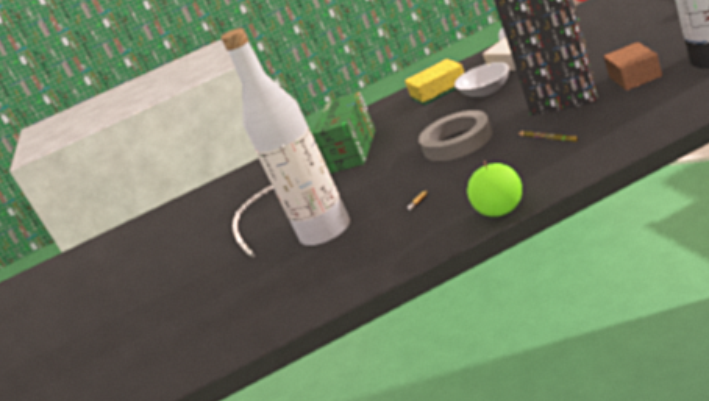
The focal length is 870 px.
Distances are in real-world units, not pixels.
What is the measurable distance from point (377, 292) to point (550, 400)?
1.108 meters

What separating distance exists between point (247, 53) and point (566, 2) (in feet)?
1.450

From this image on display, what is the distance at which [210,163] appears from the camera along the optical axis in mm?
2776

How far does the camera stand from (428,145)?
50.34 inches

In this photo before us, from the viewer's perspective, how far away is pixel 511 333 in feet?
7.407

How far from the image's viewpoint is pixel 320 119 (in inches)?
55.37

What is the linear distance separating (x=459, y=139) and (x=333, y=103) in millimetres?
281

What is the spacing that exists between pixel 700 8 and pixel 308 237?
2.040 ft

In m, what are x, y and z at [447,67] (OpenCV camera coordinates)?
(0.162, -0.231, 1.502)

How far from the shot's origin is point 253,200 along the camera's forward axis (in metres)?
1.414

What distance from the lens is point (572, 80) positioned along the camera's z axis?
123.9 centimetres

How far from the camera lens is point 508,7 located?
3.976 ft

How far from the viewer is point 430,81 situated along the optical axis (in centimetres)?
148.3

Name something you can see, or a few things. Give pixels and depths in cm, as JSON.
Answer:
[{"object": "bottle", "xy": [286, 149], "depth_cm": 113.4}, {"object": "box", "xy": [547, 44], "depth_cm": 122.3}]

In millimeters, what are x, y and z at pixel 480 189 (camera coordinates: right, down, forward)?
(152, -13, 1042)
